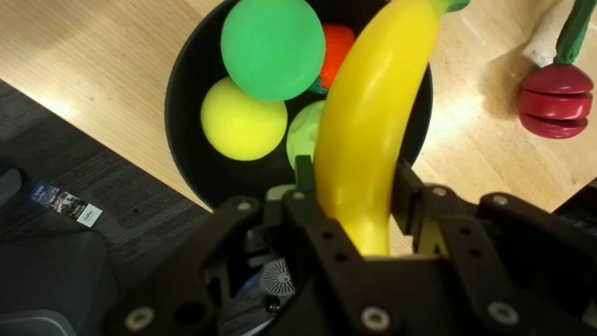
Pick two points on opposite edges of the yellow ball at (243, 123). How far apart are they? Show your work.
Actual size: about 5.7 cm
Endpoints: (202, 105), (280, 140)
Apparent size = sqrt((280 - 202)^2 + (140 - 105)^2) = 85 px
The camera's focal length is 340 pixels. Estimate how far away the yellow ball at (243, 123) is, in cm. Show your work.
Distance = focal length * actual size / apparent size = 340 * 5.7 / 85 = 22.8 cm
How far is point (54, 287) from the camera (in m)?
0.956
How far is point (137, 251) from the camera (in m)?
1.329
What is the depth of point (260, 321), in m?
1.611
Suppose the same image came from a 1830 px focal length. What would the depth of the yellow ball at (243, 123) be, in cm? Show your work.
Distance = focal length * actual size / apparent size = 1830 * 5.7 / 85 = 122.7 cm
